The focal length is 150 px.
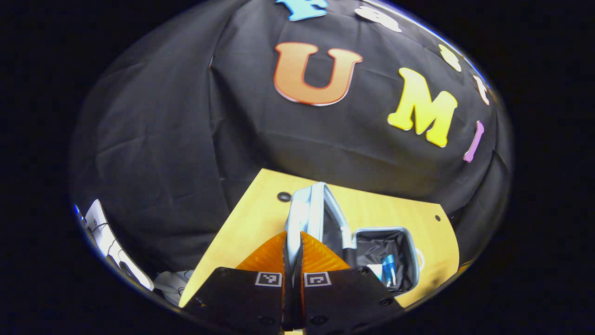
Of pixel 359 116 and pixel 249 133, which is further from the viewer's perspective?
pixel 249 133

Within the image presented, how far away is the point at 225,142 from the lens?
1.860 feet

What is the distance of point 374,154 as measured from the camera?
518 millimetres

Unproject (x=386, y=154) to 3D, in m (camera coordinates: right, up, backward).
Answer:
(0.353, 0.069, -0.507)

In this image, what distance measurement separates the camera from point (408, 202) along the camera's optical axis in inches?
22.69

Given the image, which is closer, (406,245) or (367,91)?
(406,245)

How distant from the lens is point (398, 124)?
16.99 inches

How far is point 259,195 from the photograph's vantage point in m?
0.483

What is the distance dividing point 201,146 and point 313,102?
0.471 meters

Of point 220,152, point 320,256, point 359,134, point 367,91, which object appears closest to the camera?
point 320,256

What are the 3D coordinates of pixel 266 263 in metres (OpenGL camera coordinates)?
(-0.020, -0.072, -0.082)

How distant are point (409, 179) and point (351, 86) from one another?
517 mm

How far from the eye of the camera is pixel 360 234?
358 mm

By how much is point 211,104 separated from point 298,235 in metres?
0.585

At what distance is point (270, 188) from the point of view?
526 millimetres

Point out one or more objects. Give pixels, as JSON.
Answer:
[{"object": "lid", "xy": [307, 214]}]

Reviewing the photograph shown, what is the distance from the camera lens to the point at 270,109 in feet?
1.627

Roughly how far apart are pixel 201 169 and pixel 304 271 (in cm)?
62.7
